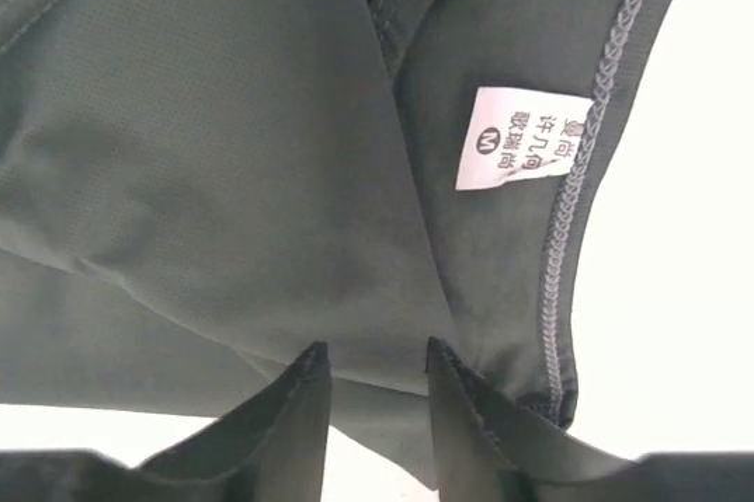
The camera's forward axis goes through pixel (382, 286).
I'm trying to figure out where the white label is compared to the tips of the gripper fingers. Can you give me x, y, z in mm? The axes follow the camera: x forward, y left, z up. -> [-31, -33, 51]
